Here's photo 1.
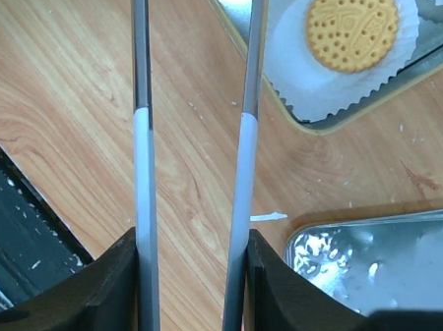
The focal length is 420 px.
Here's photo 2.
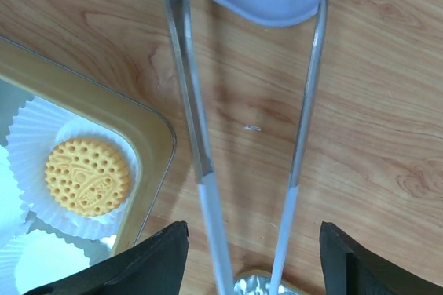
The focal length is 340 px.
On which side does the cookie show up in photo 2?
left
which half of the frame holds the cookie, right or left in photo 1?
right
